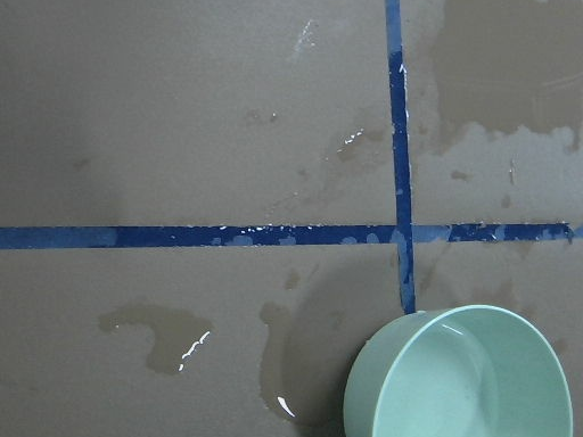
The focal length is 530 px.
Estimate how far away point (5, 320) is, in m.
0.231
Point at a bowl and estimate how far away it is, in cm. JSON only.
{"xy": [458, 377], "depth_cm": 29.0}
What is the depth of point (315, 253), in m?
0.280
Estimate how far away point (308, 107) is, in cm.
28.6
